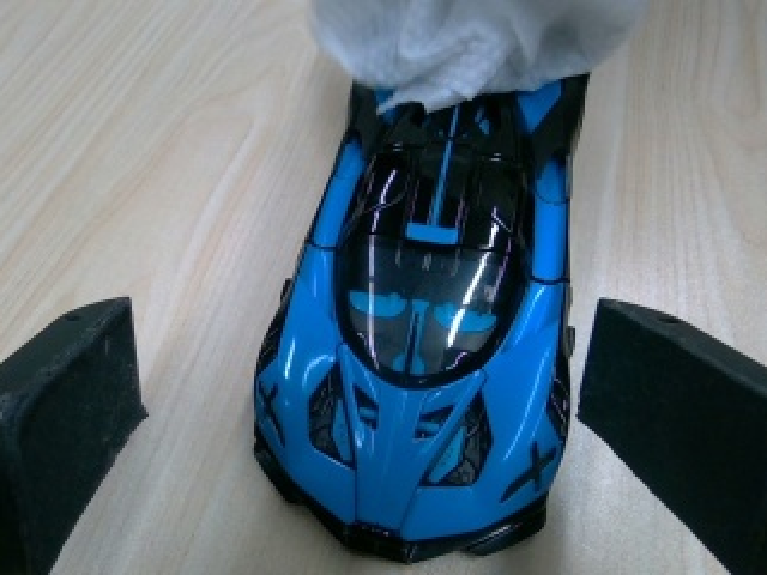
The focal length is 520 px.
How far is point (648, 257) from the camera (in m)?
0.14
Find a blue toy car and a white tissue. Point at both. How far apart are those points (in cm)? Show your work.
Blue toy car: pixel (411, 382), depth ~ 11.2 cm
White tissue: pixel (442, 51), depth ~ 11.5 cm
Gap across the image ~ 7.3 cm
Depth gap = 11.5 - 11.2 = 0.3 cm
Distance = sqrt(gap across the image**2 + depth gap**2) = sqrt(7.3**2 + 0.3**2) = 7.3 cm
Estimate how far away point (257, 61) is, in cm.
21.1
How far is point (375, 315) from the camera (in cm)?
11.8
